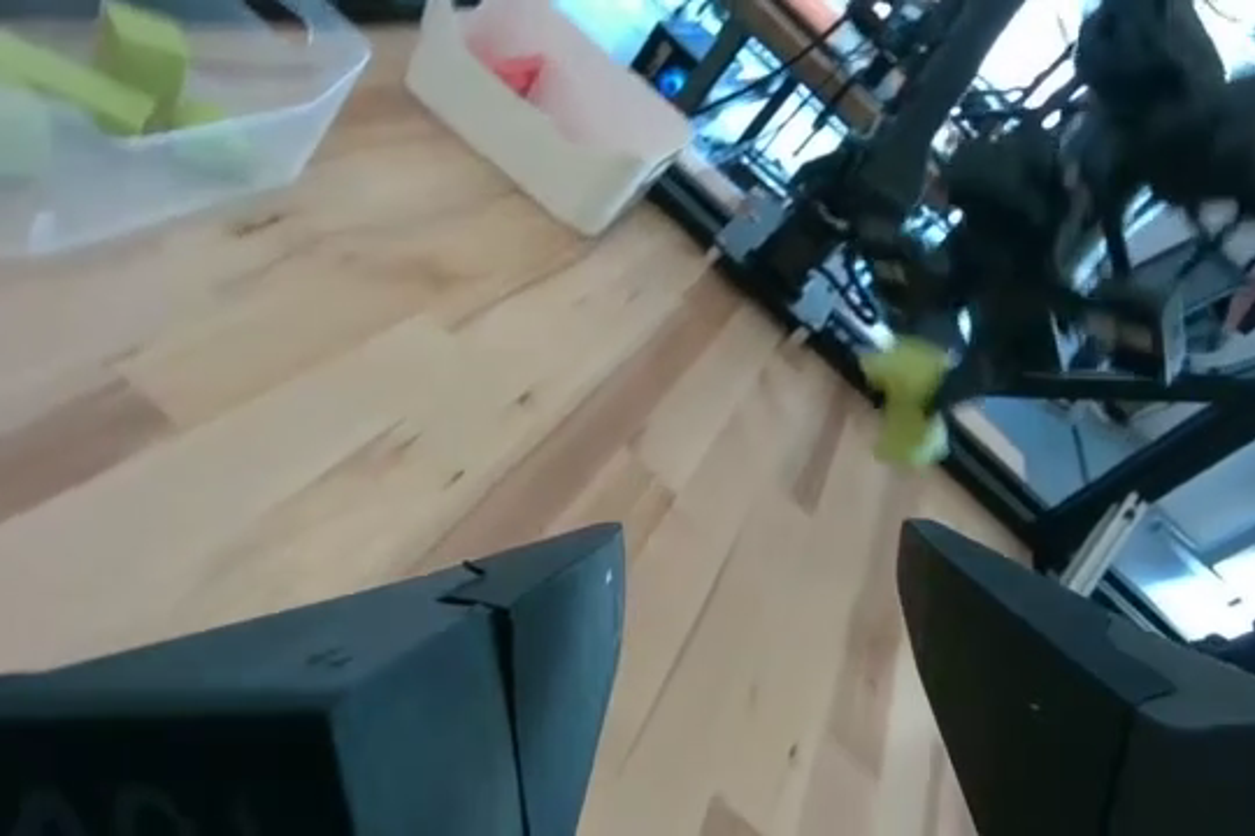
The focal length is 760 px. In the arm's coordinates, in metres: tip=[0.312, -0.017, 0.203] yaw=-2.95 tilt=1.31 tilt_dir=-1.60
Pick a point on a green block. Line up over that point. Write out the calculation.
Green block: at (142, 56)
Going straight down, the gripper lands: below the picture
Error right in the picture: about -0.212 m
Error up in the picture: about 0.311 m
Picture right, in the arm's axes = (cos(yaw), sin(yaw)) = (cos(-2.95), sin(-2.95)) = (-0.982, -0.190)
Picture up, in the arm's axes = (-sin(yaw), cos(yaw)) = (0.190, -0.982)
Move = error right * picture right + error up * picture up = -0.212 * (-0.982, -0.190) + 0.311 * (0.190, -0.982) = (0.267, -0.265) m
Goal = tip + move = (0.312, -0.017) + (0.267, -0.265) = (0.579, -0.282) m
Distance to move = sqrt(0.267^2 + (-0.265)^2) = 0.376 m
Already lined up (within 0.02 m)? 0.376 >= 0.02, so no
